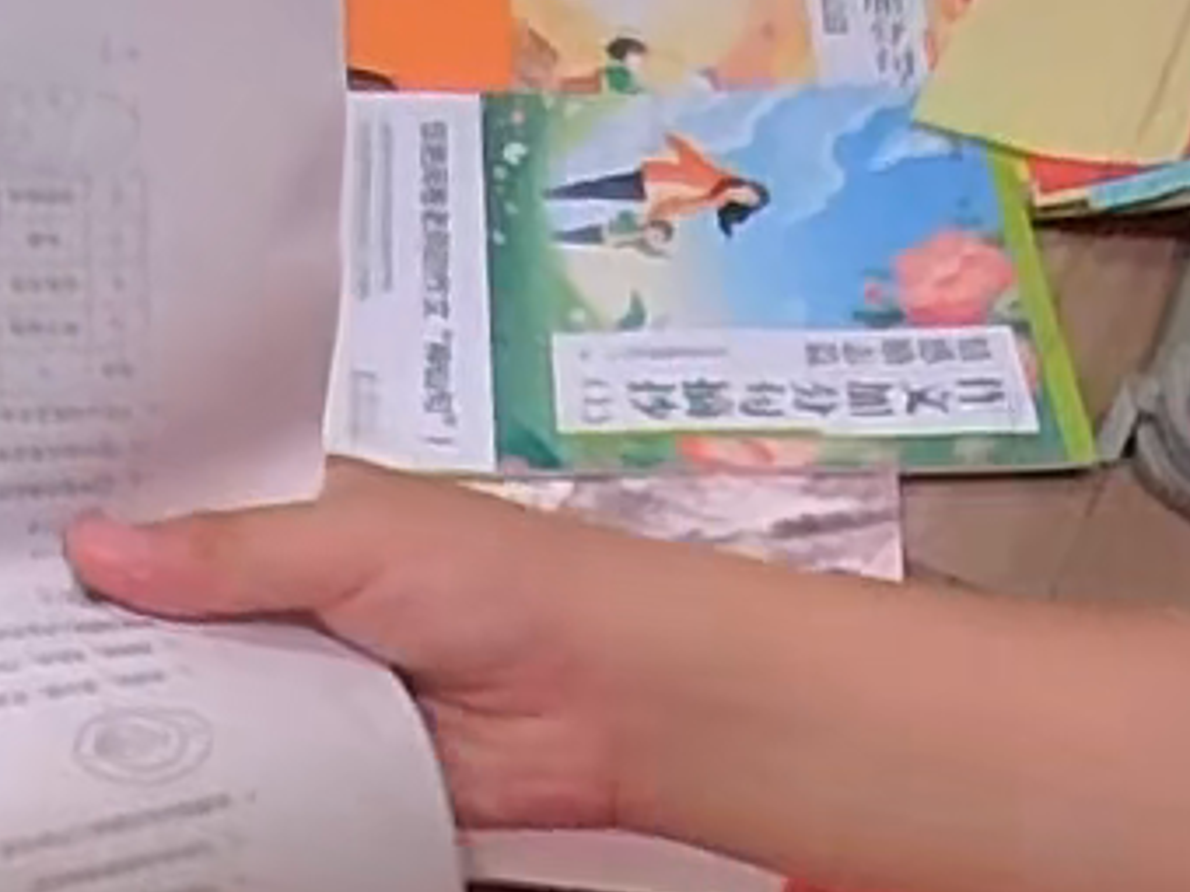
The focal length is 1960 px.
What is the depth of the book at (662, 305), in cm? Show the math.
Endpoints: (341, 290), (1050, 281)
True span ≈ 25.3 cm
Span in the image = √((1050 − 341)² + (290 − 281)²) = 709 px
Distance = focal length × true span / span in the image = 1960 × 25.3 / 709 = 69.9 cm
